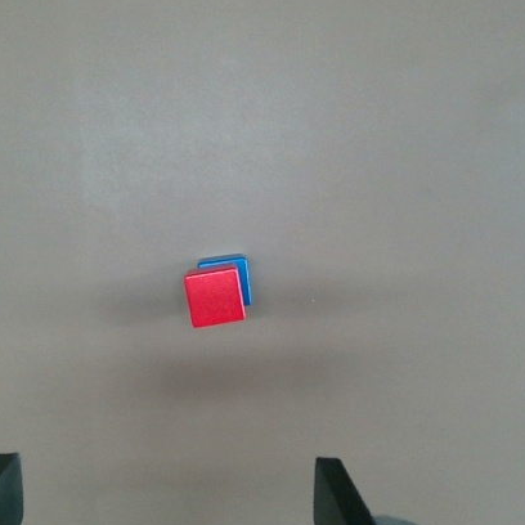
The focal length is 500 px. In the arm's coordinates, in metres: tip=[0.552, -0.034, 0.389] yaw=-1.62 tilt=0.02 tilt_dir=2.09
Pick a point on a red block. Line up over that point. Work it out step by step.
Red block: pixel (211, 287)
Where the gripper would land: (196, 311)
Offset right in the image: about 0.014 m
Offset up in the image: about 0.022 m
Image right, in the arm's axes = (cos(yaw), sin(yaw)) = (cos(-1.62), sin(-1.62)) = (-0.049, -0.999)
Image up, in the arm's axes = (-sin(yaw), cos(yaw)) = (0.999, -0.049)
Move = offset right * image right + offset up * image up = 0.014 * (-0.049, -0.999) + 0.022 * (0.999, -0.049) = (0.021, -0.015) m
Target = tip + move = (0.552, -0.034) + (0.021, -0.015) = (0.573, -0.049) m
Length of the move = sqrt(0.021^2 + (-0.015)^2) = 0.026 m
Lined up before moving (within 0.02 m)? 0.026 >= 0.02, so no
